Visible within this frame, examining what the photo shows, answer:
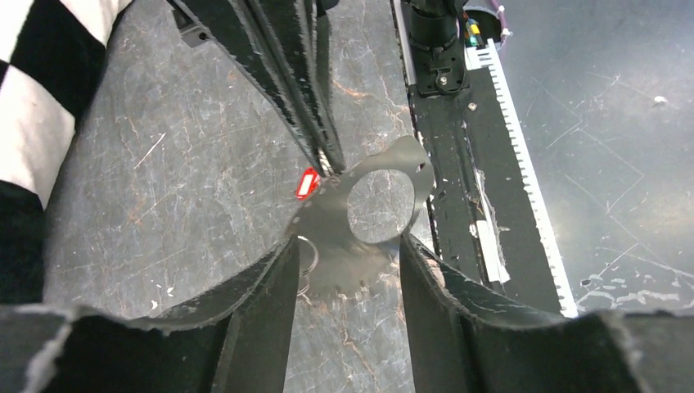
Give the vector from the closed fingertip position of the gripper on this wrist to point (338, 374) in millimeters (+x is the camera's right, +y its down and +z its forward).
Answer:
(-13, 170, 226)

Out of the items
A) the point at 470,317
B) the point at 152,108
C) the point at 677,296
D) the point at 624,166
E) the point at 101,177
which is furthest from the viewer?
the point at 152,108

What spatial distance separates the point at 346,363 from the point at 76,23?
0.64m

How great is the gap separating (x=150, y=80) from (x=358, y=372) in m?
0.55

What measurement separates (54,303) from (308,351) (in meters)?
0.35

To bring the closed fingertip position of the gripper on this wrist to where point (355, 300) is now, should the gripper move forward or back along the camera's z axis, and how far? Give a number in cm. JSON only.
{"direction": "forward", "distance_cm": 25.2}

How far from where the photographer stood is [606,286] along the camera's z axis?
14.31 inches

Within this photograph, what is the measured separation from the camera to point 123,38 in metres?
0.64

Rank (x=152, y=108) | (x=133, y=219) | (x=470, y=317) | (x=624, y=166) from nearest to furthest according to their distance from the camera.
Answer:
(x=470, y=317) < (x=624, y=166) < (x=133, y=219) < (x=152, y=108)

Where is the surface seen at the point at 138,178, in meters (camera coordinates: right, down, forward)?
(-0.312, -0.029, 0.513)

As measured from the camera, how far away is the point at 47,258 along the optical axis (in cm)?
48.6

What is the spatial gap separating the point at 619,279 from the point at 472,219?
0.16 m

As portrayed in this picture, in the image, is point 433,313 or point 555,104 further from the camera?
point 555,104

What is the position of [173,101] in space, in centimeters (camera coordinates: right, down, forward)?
(-28.4, -15.3, 55.9)

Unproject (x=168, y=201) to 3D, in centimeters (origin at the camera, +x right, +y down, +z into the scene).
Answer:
(-25.6, 0.5, 49.0)

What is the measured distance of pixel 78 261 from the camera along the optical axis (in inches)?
18.78

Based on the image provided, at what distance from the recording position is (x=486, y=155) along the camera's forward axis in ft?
1.44

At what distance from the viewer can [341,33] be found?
1.824ft

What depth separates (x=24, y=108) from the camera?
44.5cm

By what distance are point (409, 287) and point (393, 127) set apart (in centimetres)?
38.0

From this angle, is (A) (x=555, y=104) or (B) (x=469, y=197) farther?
(A) (x=555, y=104)

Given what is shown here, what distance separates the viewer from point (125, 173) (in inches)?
20.46

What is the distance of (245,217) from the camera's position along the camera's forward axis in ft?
1.52

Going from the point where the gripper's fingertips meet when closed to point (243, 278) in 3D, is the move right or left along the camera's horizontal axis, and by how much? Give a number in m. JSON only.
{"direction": "left", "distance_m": 0.028}

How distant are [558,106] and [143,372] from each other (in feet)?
1.70

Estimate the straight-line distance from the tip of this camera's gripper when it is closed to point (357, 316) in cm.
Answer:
27.1

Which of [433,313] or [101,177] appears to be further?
[101,177]
